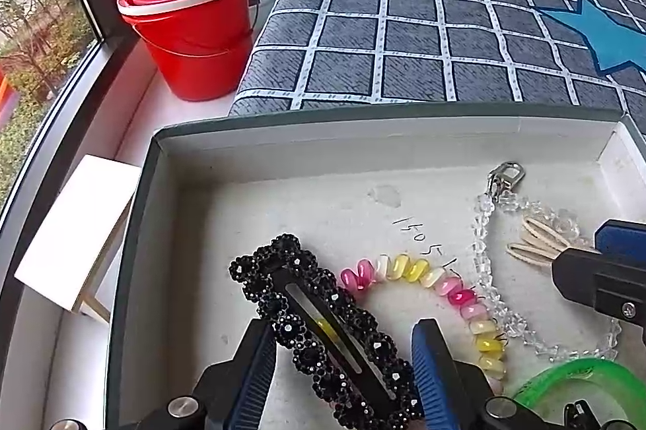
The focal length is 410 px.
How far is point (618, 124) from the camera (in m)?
0.154
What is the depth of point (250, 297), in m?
0.138
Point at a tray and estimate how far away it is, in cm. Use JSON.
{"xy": [345, 178], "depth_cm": 16.8}
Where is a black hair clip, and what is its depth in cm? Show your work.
Location: (334, 339)
Edge pixels: (295, 366), (366, 311)
Size in pixels = sqrt((366 - 295)**2 + (366 - 311)**2) = 90 px
Real size ~ 2.7 cm
Distance = focal length * real size / size in pixels = 410 * 2.7 / 90 = 12.3 cm
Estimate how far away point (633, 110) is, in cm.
20.2
